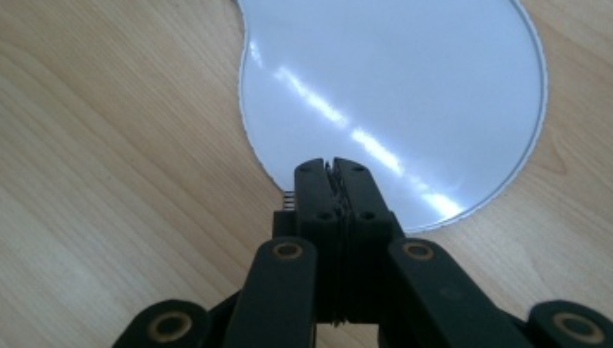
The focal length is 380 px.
1. Would the surface at 515,9 be more than 0.092 m from the camera in this shot?
Yes
2. Along the viewing direction, how far away is the surface at 500,118?
0.204 m
3. What distance separates the surface at 379,112 from the camera?
0.208 m
4. At what distance from the camera does the surface at 524,224 appear?
0.209 m
5. Estimate, in the real 3D scene, the distance from the surface at 99,221 to the surface at 500,118.
0.239 m
6. How far apart are the surface at 379,112 and the surface at 524,224 in real space, point to point?
0.101 m
